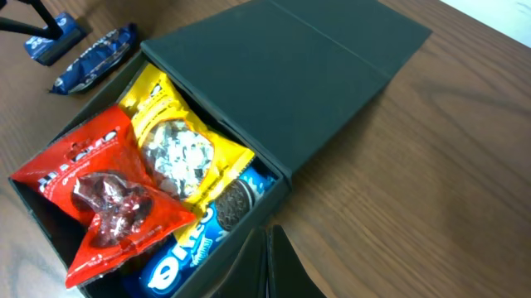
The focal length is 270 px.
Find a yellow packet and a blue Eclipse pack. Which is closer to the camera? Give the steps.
Yellow packet: at (196, 161), depth ~ 25.4 cm
Blue Eclipse pack: at (91, 66), depth ~ 35.3 cm
Depths: 25.4 < 35.3
Closer: yellow packet
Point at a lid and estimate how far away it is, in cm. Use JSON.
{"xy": [284, 62], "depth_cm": 28.6}
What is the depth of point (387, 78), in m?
0.30
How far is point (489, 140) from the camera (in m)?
0.27
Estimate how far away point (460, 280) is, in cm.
24.2
